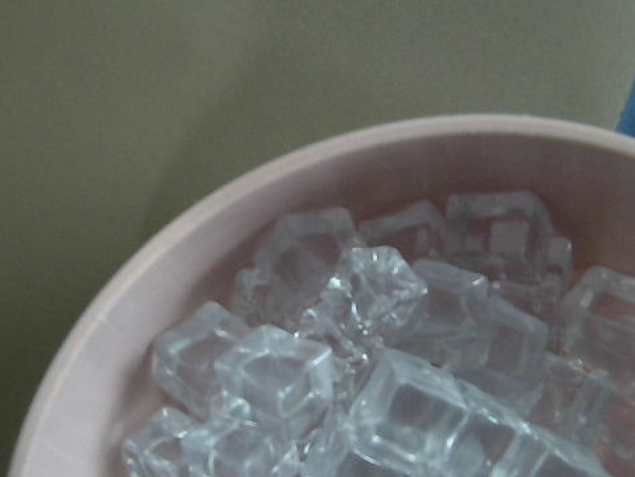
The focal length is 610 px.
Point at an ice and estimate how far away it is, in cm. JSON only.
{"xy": [185, 351], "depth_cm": 17.1}
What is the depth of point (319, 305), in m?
0.171
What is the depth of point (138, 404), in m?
0.176
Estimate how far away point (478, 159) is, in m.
0.139
